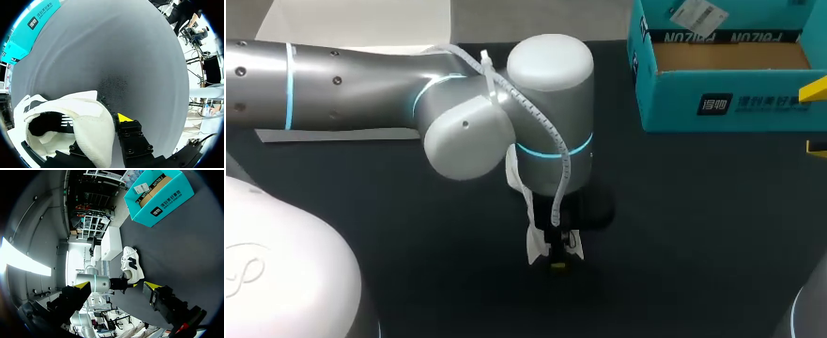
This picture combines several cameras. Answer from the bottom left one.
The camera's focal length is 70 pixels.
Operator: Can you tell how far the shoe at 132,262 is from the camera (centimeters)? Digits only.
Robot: 48
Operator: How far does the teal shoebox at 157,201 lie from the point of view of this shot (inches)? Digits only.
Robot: 9
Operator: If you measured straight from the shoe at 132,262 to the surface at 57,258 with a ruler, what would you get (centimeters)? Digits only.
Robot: 543
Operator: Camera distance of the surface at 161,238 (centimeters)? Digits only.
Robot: 35
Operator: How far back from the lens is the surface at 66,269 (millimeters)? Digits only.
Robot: 3977
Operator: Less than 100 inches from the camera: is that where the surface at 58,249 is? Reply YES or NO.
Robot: NO
